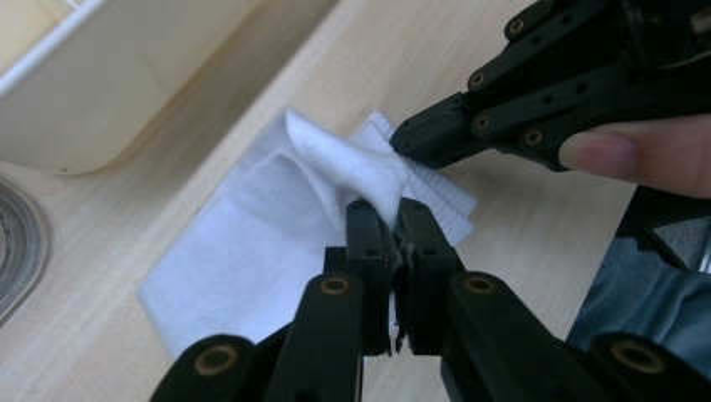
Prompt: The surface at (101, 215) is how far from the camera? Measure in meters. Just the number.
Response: 0.157

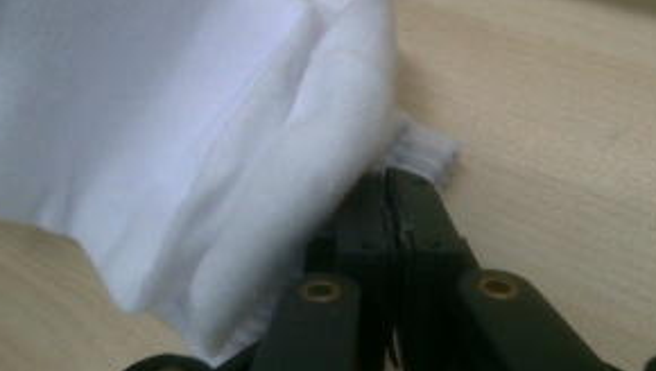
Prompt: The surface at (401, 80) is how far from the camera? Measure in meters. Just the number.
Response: 0.125

